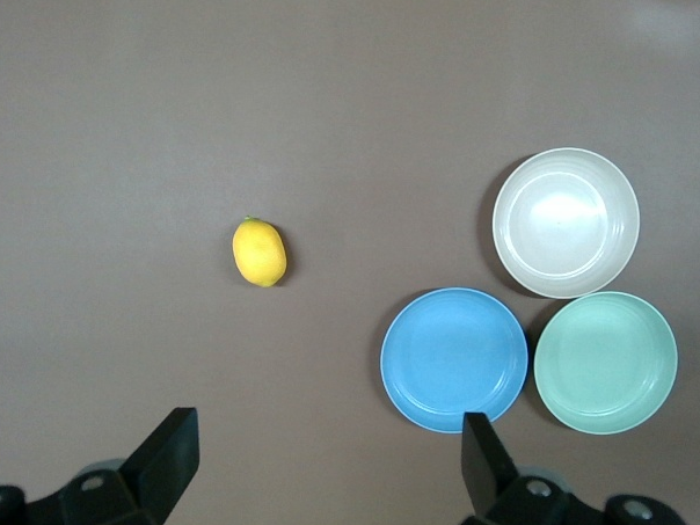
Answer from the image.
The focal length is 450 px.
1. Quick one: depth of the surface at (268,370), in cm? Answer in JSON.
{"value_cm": 61.9}
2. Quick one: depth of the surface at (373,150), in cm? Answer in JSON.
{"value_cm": 60.0}
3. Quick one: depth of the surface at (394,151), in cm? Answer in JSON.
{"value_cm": 60.0}
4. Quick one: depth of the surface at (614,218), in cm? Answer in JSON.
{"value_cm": 59.2}
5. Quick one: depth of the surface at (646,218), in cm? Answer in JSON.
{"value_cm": 60.6}
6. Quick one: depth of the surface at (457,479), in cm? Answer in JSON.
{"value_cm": 62.8}
